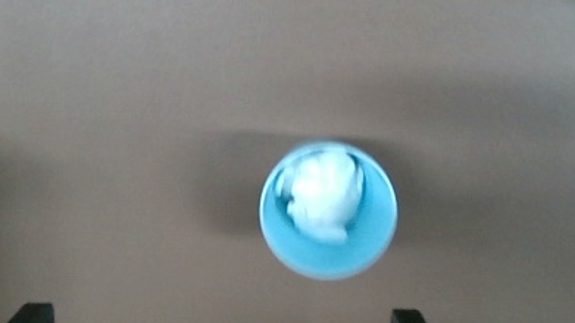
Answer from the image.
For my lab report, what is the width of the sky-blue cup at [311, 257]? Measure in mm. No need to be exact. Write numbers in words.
eighty-four millimetres
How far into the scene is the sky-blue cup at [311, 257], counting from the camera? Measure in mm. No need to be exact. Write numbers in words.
three hundred fifty millimetres
